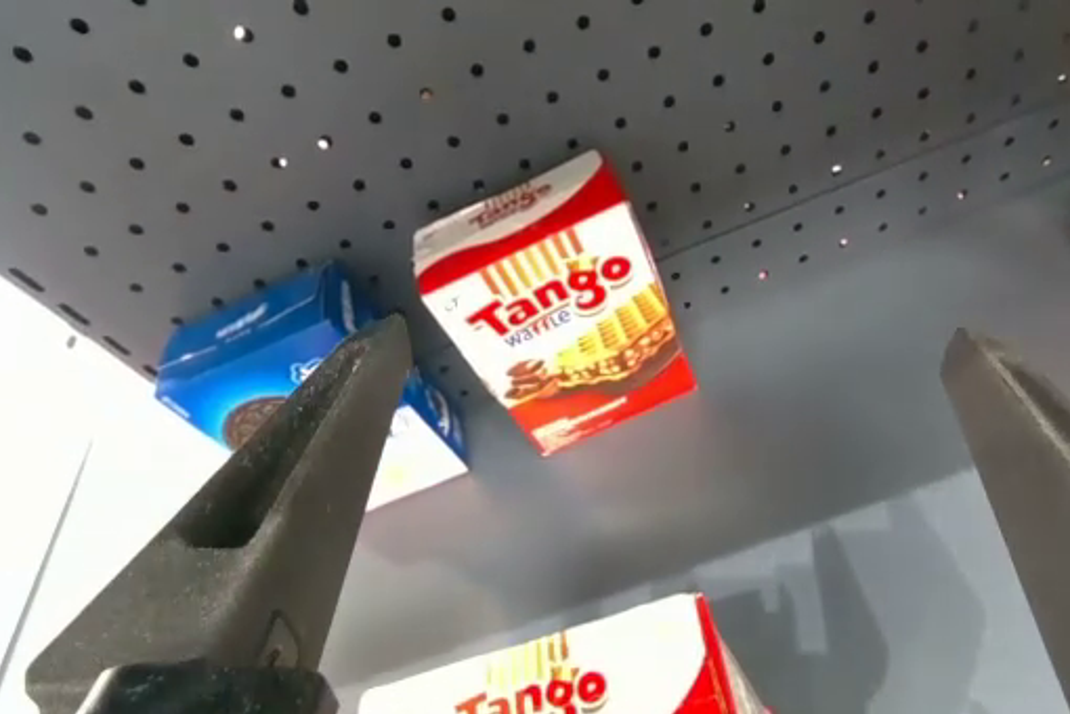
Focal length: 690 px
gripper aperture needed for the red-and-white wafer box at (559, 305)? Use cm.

Approximately 10.3 cm.

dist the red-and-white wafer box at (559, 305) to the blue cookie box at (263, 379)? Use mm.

Around 148 mm, point to point.

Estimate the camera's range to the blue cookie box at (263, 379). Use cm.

Roughly 33.2 cm from the viewpoint.

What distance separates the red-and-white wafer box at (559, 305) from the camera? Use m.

Roughly 0.336 m.

